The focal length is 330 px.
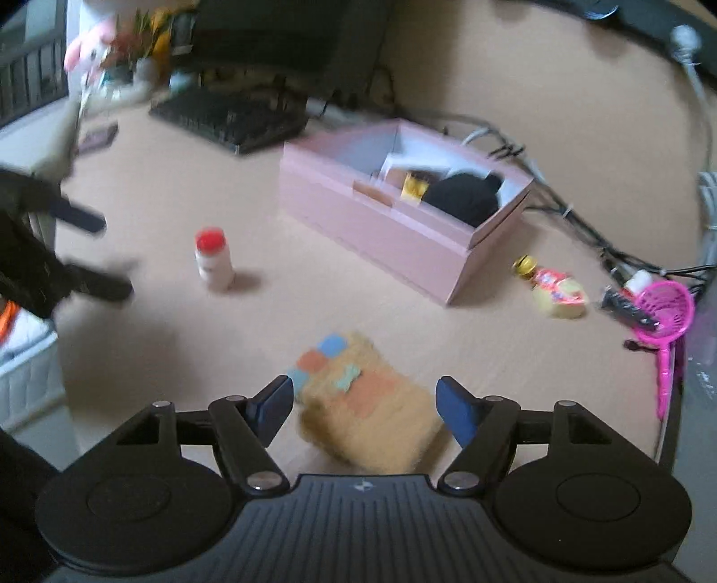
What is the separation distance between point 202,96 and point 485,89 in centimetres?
53.1

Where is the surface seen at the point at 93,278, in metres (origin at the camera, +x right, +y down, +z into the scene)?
(-0.156, -0.015, 0.146)

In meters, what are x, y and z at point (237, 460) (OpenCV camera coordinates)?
(-0.027, 0.033, 0.063)

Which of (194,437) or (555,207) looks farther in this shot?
(555,207)

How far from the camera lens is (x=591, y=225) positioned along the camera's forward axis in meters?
0.368

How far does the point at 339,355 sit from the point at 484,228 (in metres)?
0.137

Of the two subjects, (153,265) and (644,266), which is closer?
(153,265)

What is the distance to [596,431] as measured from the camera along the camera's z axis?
0.068 metres

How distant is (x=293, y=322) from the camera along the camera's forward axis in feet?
0.754

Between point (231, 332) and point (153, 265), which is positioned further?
point (153, 265)

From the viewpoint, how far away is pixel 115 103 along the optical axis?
0.608 m

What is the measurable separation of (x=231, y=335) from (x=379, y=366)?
10.5 centimetres

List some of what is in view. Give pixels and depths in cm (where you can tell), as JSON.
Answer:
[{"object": "pink plastic strainer", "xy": [666, 310]}, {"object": "gold cap", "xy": [526, 267], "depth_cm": 29.7}]

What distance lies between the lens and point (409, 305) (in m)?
0.256

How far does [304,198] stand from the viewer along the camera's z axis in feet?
1.001

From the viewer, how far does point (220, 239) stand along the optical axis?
0.217m

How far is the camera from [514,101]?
0.373 meters

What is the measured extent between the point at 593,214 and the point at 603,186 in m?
0.042
